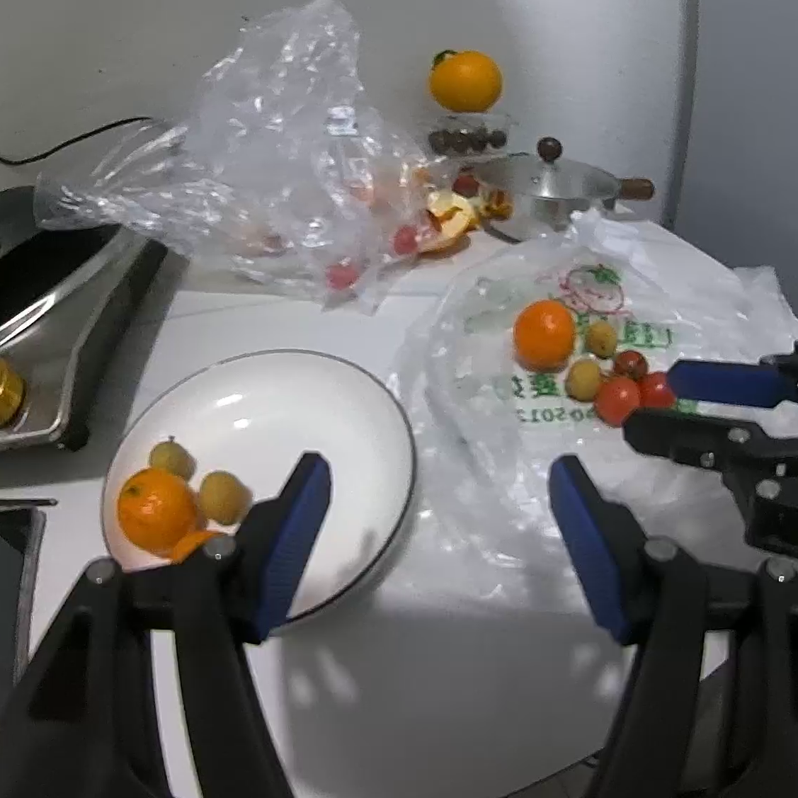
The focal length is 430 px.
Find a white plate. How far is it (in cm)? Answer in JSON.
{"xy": [248, 415], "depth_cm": 25.2}
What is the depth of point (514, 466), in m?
0.230
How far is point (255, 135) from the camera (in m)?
0.289
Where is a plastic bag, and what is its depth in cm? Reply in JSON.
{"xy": [283, 179], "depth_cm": 32.5}
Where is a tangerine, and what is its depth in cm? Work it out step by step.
Pixel: (546, 326)
Endpoints: (544, 300), (544, 370)
Apparent size = 370 - 300 = 70 px
Physical size: about 4.6 cm
Distance from the camera = focal length * physical size / apparent size = 430 * 4.6 / 70 = 28.3 cm
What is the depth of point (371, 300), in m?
0.366
